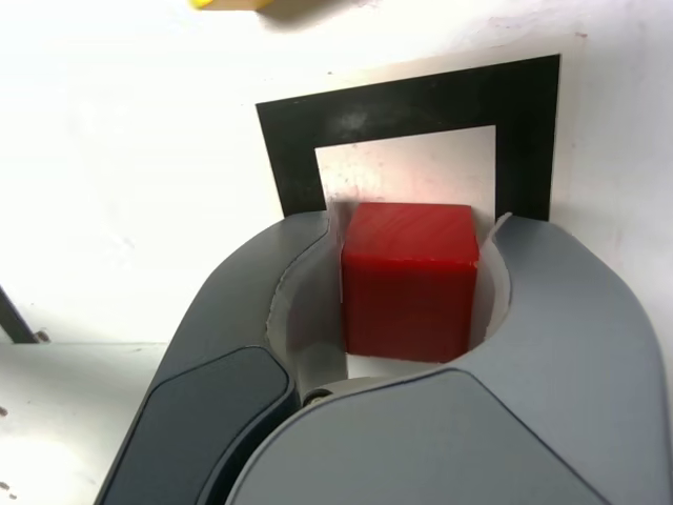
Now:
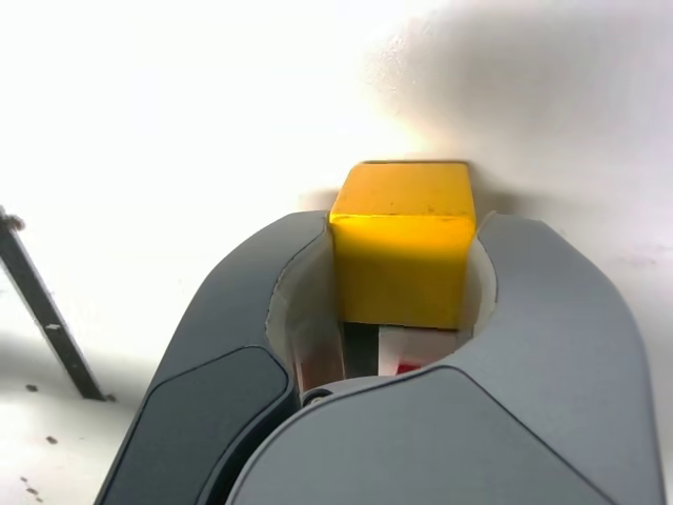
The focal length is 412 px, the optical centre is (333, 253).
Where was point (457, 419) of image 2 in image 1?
on the gripper
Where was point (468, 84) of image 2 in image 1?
out of view
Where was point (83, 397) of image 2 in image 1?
[14, 342]
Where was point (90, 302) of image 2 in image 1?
out of view
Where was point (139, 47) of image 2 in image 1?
out of view
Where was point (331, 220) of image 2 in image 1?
moved
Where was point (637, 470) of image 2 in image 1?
on the gripper
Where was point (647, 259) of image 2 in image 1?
out of view
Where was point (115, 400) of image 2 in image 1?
[47, 339]
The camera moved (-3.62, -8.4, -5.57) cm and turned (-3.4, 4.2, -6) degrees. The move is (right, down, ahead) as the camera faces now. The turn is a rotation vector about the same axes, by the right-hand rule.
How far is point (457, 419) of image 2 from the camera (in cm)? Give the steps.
Same point in image 1: it moves with the camera, so can't triangulate
Depth by eye ≈ 5.6 cm
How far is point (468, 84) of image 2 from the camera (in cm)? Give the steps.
Same point in image 1: out of view, so can't triangulate
Depth by eye ≈ 13.6 cm
